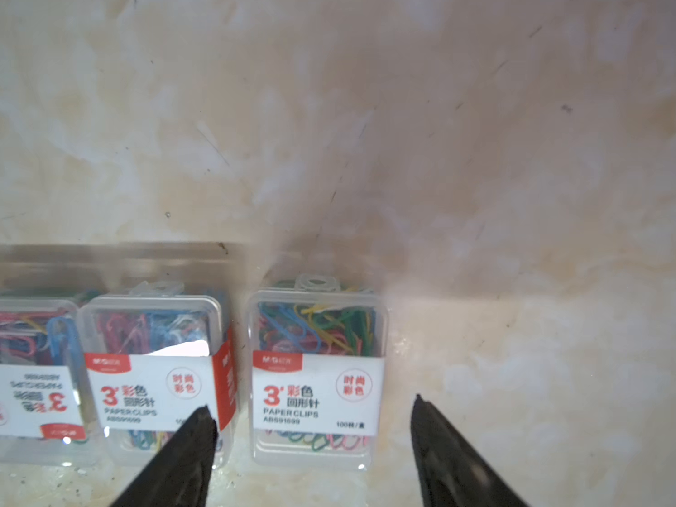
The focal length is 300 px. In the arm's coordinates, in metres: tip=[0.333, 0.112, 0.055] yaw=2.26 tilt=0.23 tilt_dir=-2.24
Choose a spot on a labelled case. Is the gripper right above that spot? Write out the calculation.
Labelled case: pixel (315, 325)
Going straight down, the gripper lands at: (317, 385)
Error right in the image ~ -0.001 m
Error up in the image ~ 0.020 m
Image right, in the arm's axes = (cos(yaw), sin(yaw)) = (cos(2.26), sin(2.26)) = (-0.636, 0.772)
Image up, in the arm's axes = (-sin(yaw), cos(yaw)) = (-0.772, -0.636)
Move = error right * image right + error up * image up = -0.001 * (-0.636, 0.772) + 0.020 * (-0.772, -0.636) = (-0.015, -0.013) m
Target = tip + move = (0.333, 0.112) + (-0.015, -0.013) = (0.318, 0.099) m
Distance to move = sqrt((-0.015)**2 + (-0.013)**2) = 0.01985 m
Lined up (within 0.02 m)? 0.01985 < 0.02, so yes
